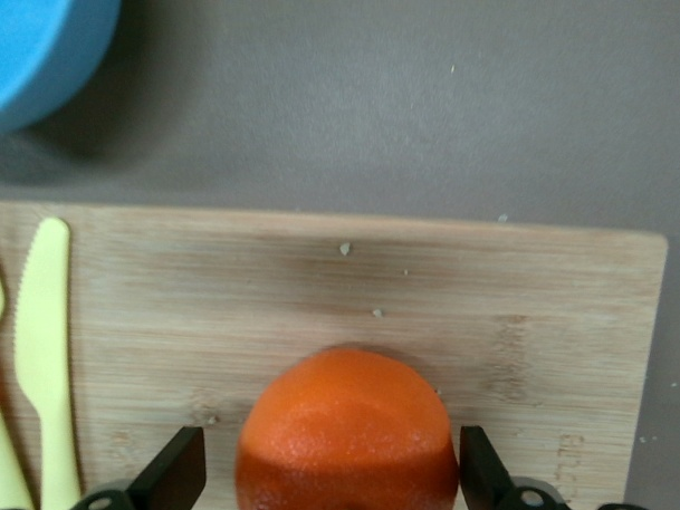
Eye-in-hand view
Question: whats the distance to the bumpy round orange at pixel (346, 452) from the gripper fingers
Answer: 43 millimeters from the fingertips.

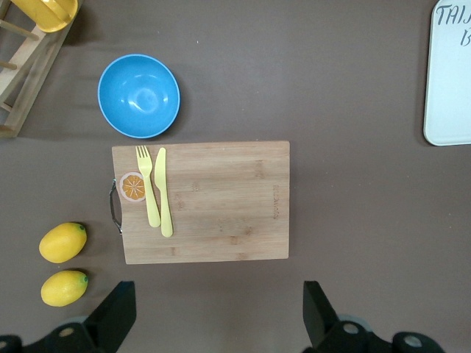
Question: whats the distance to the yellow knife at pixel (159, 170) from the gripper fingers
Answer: 404 millimeters from the fingertips.

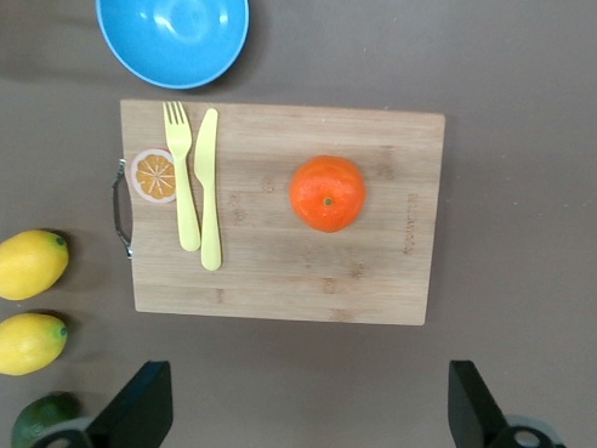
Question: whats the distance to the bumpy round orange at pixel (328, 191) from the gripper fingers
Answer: 283 millimeters from the fingertips.

